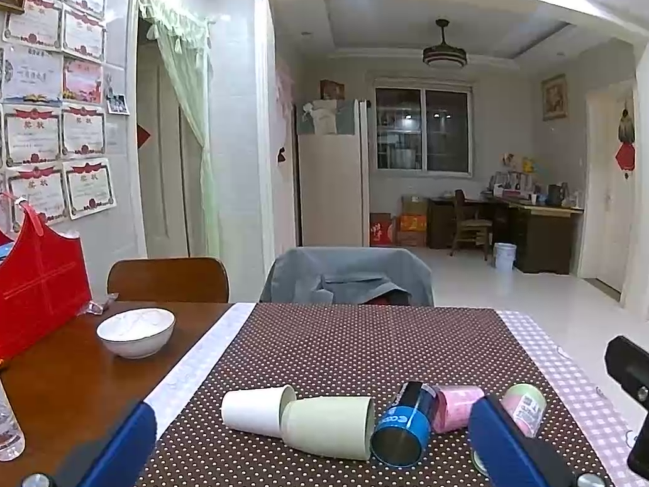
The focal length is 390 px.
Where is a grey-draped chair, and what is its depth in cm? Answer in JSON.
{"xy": [348, 277], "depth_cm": 115.8}
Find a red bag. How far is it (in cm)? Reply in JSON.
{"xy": [19, 287], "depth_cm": 70.7}
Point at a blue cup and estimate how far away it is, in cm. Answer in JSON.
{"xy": [401, 425], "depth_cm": 40.9}
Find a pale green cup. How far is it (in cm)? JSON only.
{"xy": [331, 427], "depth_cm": 42.2}
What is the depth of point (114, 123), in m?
1.331
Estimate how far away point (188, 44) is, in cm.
183.7
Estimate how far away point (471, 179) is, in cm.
474.8
